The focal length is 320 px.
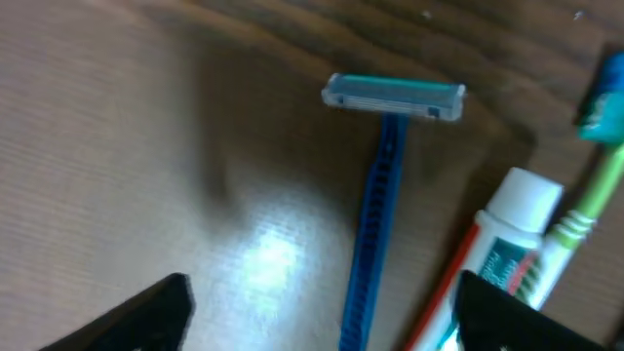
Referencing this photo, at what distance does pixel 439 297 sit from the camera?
0.413 ft

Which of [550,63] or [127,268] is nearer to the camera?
[550,63]

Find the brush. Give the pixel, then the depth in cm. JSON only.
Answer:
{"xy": [586, 200], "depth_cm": 11.9}

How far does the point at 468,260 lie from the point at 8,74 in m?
0.180

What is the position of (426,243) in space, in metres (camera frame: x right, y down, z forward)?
(0.045, 0.027, 0.129)

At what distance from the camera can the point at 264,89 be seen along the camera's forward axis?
114 millimetres

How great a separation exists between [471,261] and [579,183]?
0.180ft

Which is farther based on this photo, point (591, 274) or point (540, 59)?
point (591, 274)

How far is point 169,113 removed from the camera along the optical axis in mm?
116

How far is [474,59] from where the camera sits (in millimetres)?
111

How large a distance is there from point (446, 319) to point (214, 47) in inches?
5.18

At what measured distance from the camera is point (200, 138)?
118 mm

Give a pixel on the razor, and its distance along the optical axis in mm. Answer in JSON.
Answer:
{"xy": [385, 195], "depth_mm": 122}

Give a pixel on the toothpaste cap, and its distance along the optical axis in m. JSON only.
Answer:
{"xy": [522, 200], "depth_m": 0.106}

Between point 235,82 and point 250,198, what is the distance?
1.72 inches

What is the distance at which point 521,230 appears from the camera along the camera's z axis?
107 mm

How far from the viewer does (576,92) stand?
0.114m

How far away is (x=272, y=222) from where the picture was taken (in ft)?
0.415

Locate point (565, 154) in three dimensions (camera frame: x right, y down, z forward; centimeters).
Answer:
(9.5, -0.8, 11.9)
